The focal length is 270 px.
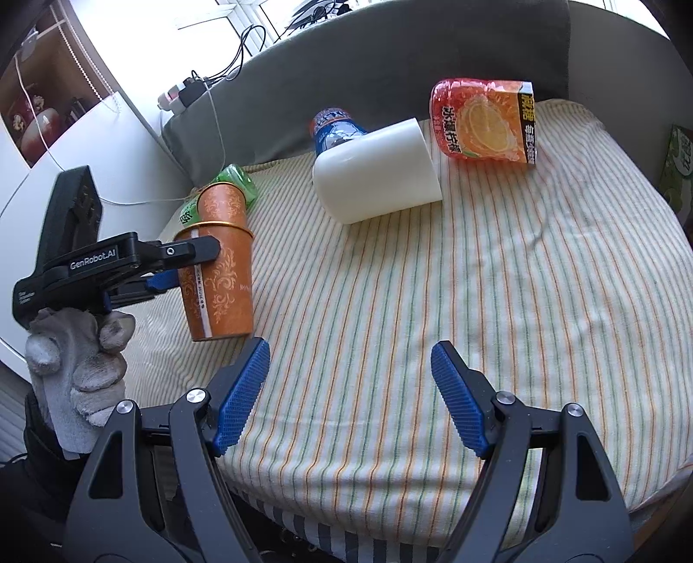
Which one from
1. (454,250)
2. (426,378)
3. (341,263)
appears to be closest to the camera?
(426,378)

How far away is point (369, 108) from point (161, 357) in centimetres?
46.3

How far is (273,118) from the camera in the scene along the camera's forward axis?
41.4 centimetres

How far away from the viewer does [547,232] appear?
0.155 meters

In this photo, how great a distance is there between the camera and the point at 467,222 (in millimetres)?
194

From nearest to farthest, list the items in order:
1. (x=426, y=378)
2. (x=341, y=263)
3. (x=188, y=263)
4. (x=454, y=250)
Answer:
(x=426, y=378), (x=188, y=263), (x=454, y=250), (x=341, y=263)

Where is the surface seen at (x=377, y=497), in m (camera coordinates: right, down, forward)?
(0.016, 0.122, 0.107)

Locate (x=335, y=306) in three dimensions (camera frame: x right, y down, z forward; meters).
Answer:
(-0.009, 0.024, 0.198)

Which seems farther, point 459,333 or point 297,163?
point 297,163

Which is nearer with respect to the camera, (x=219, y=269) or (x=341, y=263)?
(x=219, y=269)

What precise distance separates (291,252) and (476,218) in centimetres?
17.4

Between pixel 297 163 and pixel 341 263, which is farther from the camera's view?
pixel 297 163

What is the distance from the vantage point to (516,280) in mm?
148

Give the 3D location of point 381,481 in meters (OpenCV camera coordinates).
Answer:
(0.018, 0.112, 0.112)

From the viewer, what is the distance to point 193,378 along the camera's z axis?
212 millimetres

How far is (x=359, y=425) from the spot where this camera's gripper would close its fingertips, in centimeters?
5.3

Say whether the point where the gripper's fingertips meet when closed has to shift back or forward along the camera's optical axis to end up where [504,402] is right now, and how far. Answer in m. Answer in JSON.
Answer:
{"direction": "back", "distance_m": 0.065}

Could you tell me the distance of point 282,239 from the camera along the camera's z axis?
28.4cm

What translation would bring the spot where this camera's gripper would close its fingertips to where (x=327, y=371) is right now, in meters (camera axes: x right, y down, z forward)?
(-0.014, 0.028, 0.039)

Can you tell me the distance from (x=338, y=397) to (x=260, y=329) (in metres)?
0.096

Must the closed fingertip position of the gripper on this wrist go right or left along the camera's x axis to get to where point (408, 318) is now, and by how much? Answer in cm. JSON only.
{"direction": "right", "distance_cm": 3.8}

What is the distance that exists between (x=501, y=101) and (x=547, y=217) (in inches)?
4.00

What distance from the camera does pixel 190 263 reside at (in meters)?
0.163

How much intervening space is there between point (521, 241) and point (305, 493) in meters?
0.223

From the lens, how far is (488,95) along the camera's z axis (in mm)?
163

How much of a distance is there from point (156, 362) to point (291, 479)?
0.774 feet

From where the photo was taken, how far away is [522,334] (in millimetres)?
128
